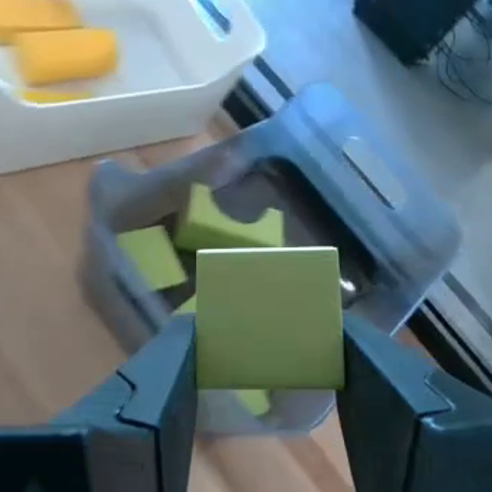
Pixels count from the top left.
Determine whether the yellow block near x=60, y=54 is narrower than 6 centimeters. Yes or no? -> yes
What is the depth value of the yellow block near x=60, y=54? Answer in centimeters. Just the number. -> 28.9
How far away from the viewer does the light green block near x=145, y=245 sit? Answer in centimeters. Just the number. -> 25.5
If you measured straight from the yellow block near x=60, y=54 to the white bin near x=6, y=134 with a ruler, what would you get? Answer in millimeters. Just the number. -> 88
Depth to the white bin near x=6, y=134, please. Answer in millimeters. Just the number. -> 231
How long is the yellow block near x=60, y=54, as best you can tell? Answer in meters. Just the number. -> 0.063
